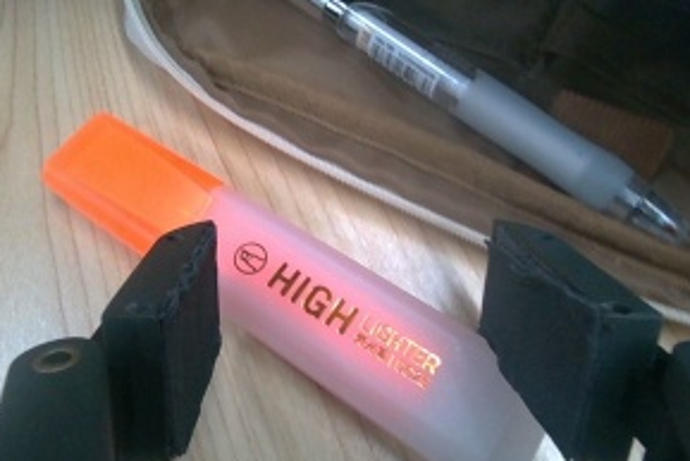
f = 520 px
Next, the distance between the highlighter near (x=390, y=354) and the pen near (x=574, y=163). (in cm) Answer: about 6.2 cm
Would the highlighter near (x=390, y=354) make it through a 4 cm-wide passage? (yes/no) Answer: yes
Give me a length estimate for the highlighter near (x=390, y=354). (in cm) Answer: about 12.1 cm
